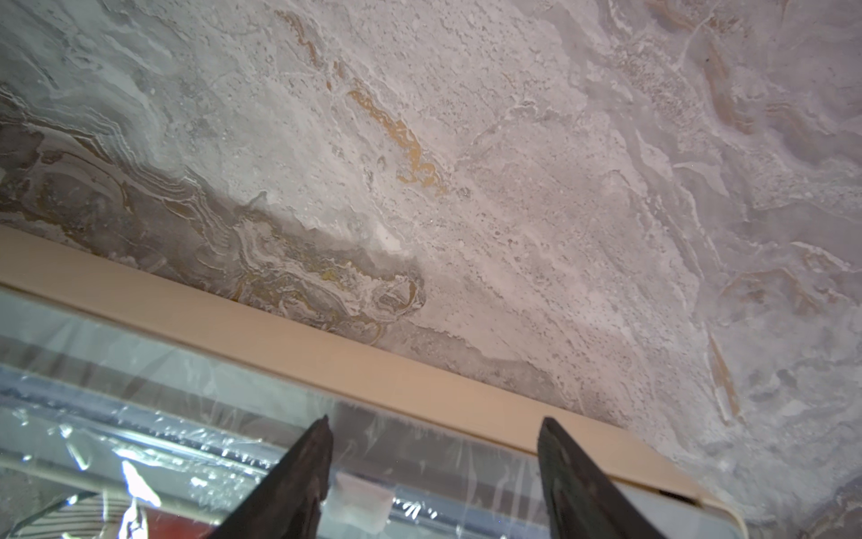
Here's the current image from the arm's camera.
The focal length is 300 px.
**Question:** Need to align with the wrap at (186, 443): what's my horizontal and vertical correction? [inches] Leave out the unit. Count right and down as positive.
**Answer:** -3.1, 0.0

